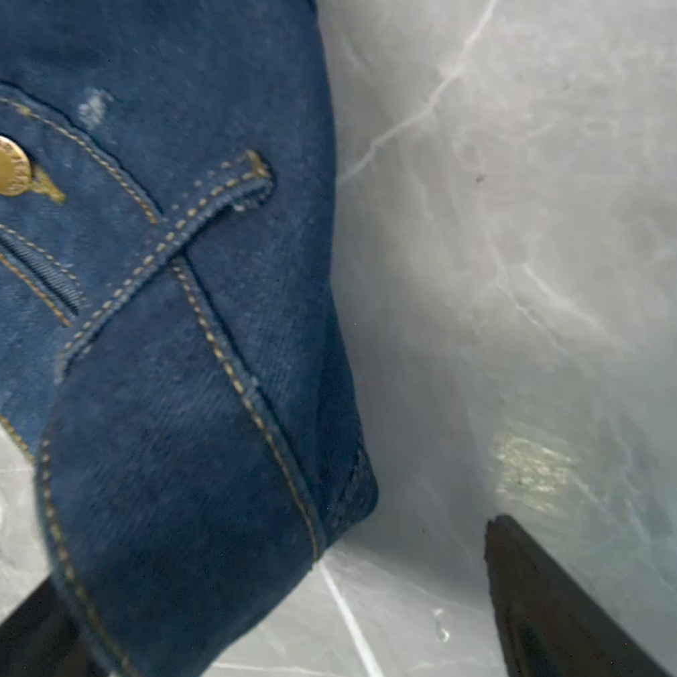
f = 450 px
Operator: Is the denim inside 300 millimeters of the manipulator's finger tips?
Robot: yes
